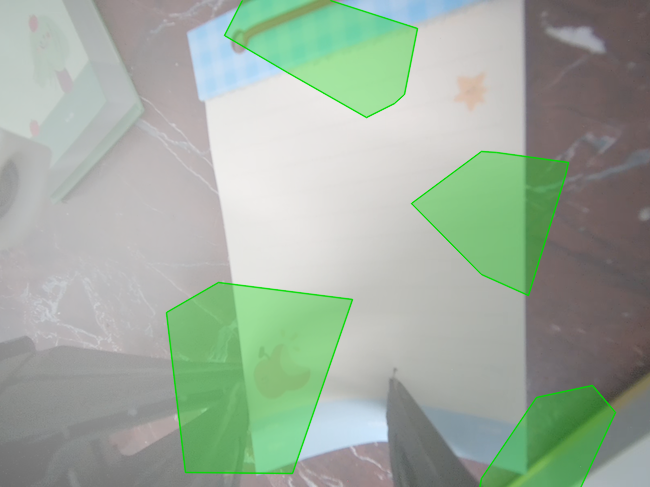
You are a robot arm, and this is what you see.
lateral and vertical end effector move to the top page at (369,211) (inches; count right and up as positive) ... 0.7, 2.2
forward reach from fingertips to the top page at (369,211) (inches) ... 0.9
